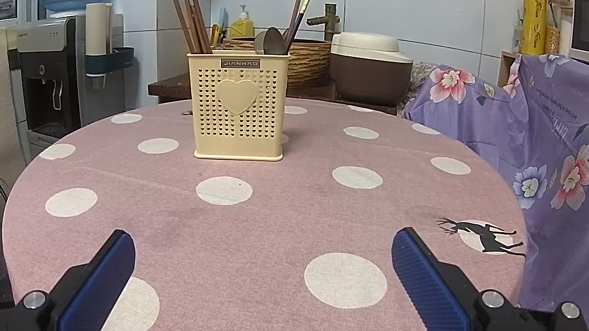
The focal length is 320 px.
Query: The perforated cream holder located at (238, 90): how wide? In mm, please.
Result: ~130 mm
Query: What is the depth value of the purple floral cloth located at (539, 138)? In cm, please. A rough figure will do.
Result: ~70 cm
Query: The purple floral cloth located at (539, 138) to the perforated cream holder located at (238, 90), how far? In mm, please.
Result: ~894 mm
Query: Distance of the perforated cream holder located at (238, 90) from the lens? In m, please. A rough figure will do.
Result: ~0.44 m
